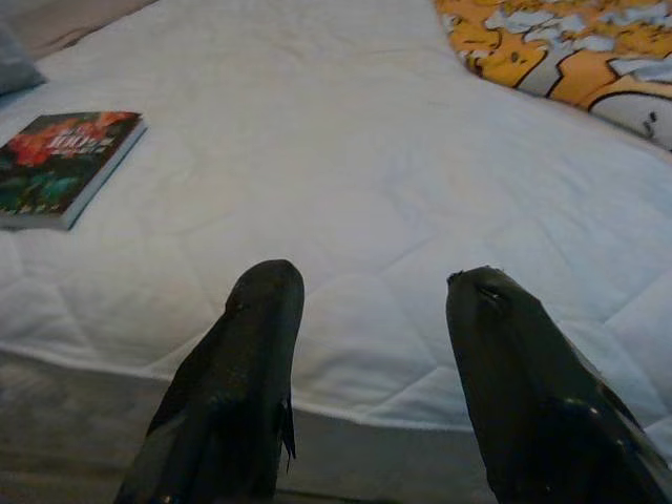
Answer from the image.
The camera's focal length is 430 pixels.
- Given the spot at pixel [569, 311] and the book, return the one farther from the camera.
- The book, it's more distant.
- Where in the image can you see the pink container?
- I can't spot any pink container.
